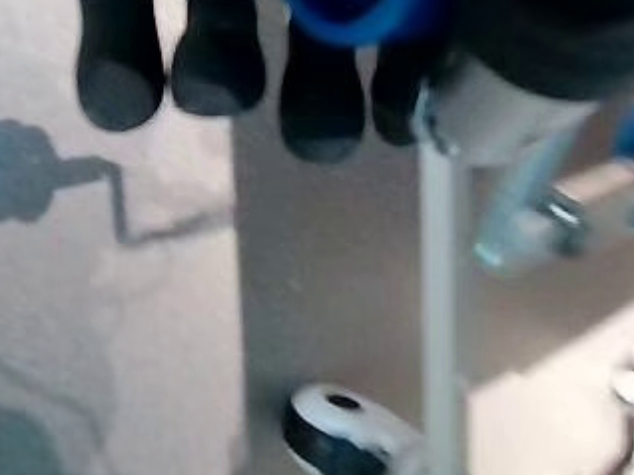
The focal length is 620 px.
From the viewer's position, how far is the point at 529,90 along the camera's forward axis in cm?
8.5

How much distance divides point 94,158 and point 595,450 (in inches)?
40.16

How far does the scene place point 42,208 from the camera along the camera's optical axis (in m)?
0.507

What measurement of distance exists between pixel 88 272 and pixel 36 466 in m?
0.172

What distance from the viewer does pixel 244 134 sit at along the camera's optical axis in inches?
24.03

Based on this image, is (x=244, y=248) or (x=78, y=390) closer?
(x=78, y=390)

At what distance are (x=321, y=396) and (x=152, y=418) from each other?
0.167 m

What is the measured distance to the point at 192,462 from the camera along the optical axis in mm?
651

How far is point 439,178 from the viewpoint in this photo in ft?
1.691

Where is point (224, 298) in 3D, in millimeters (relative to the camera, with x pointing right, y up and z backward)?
(-95, -59, -634)

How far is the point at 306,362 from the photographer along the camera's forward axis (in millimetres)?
715

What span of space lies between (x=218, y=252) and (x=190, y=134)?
0.398ft

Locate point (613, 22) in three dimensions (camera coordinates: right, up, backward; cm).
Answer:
(3.2, 2.4, -6.8)

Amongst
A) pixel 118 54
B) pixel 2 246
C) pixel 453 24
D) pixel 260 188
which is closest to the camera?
pixel 453 24

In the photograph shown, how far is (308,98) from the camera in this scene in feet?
0.420

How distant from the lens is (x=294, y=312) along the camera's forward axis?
69.1cm

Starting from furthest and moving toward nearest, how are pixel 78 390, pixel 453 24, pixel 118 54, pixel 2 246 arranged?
pixel 78 390, pixel 2 246, pixel 118 54, pixel 453 24

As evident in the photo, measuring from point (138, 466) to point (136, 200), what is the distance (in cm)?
25.7

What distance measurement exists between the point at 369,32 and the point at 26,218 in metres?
0.475

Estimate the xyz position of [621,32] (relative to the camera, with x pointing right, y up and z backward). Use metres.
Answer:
(0.034, 0.023, -0.069)

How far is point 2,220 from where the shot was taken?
1.607ft

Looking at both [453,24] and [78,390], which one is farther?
[78,390]
